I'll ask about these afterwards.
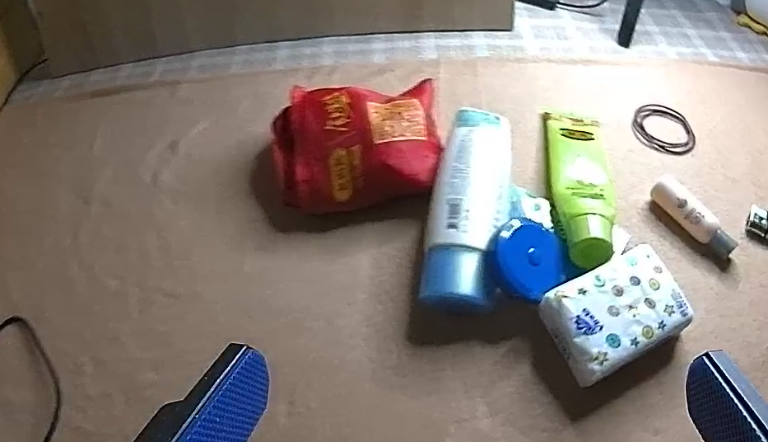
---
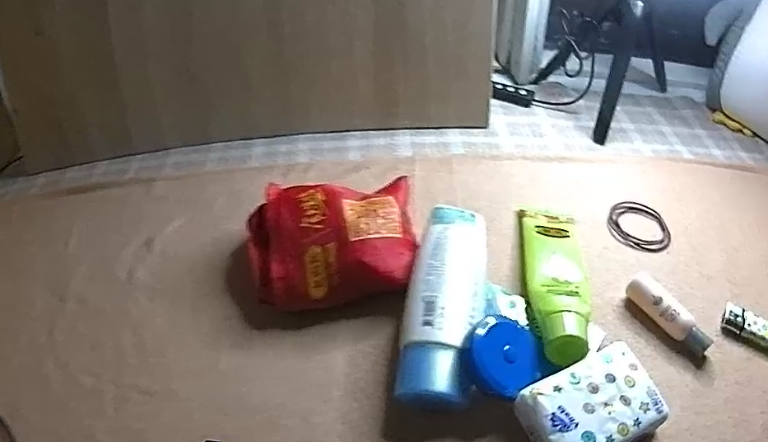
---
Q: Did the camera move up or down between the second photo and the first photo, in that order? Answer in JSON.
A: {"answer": "down"}
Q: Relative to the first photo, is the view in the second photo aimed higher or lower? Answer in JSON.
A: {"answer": "higher"}
